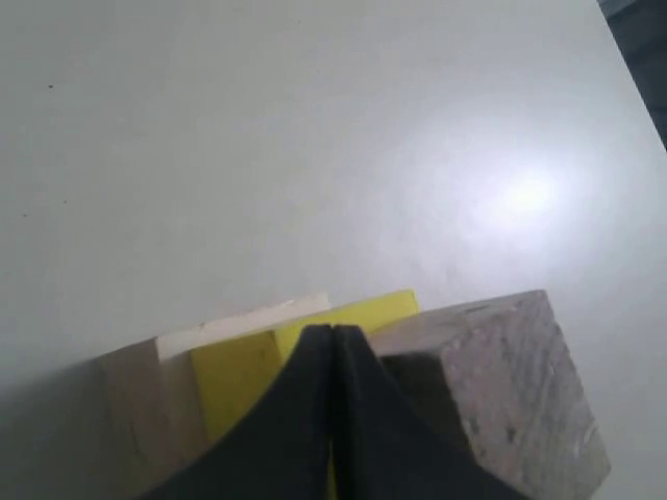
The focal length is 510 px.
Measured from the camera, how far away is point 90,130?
26.8 cm

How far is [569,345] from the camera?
0.481 m

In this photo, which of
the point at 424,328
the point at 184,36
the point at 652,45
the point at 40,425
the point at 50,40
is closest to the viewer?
the point at 424,328

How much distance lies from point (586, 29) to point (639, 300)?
0.378 metres

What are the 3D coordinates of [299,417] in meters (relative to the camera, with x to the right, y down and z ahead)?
(-0.005, 0.029, 0.078)

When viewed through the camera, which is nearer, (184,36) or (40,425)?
(40,425)

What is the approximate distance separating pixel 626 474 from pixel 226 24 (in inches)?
20.38

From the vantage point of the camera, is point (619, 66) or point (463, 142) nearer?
point (463, 142)

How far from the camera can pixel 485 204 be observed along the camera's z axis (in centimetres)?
46.2

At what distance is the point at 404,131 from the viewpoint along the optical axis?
16.63 inches

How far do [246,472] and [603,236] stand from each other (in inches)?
23.88

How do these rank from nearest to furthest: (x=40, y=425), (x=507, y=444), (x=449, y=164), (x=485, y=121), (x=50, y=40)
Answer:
(x=507, y=444) < (x=40, y=425) < (x=50, y=40) < (x=449, y=164) < (x=485, y=121)

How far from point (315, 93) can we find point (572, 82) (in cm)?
41.9

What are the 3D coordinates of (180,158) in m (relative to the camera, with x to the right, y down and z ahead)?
(-0.086, -0.039, 0.294)

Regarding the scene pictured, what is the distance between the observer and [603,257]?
1.859ft

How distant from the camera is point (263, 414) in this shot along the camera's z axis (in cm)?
7.9

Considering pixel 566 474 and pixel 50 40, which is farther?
pixel 50 40

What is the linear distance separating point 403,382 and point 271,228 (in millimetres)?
214

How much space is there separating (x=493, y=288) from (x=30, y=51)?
36.6cm

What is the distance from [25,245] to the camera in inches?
9.27

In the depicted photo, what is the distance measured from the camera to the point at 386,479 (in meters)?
0.062

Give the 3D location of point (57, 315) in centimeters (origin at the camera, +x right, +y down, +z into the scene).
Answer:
(-12.5, 4.0, 23.5)

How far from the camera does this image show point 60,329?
0.770ft
